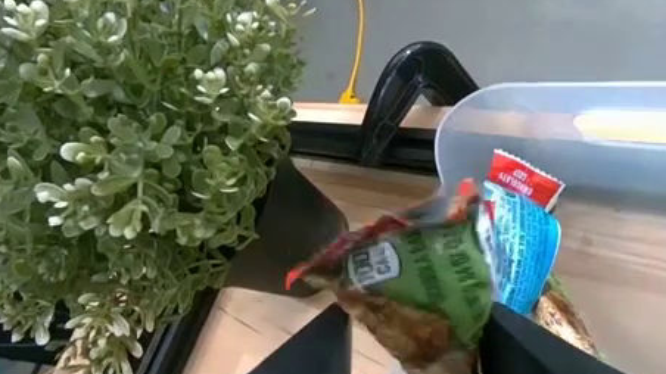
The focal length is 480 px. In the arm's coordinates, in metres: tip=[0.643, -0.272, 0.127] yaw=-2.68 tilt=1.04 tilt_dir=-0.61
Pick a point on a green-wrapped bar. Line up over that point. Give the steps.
Green-wrapped bar: pixel (428, 287)
Going straight down, the gripper lands at: (411, 320)
Error right in the picture: about 0.015 m
Error up in the picture: about -0.001 m
Picture right, in the arm's axes = (cos(yaw), sin(yaw)) = (cos(-2.68), sin(-2.68)) = (-0.895, -0.445)
Picture up, in the arm's axes = (-sin(yaw), cos(yaw)) = (0.445, -0.895)
Move = error right * picture right + error up * picture up = 0.015 * (-0.895, -0.445) + (-0.001) * (0.445, -0.895) = (-0.014, -0.006) m
Target = tip + move = (0.643, -0.272) + (-0.014, -0.006) = (0.629, -0.278) m
Distance to move = sqrt((-0.014)^2 + (-0.006)^2) = 0.015 m
Already lined up (within 0.02 m)? 0.015 < 0.02, so yes
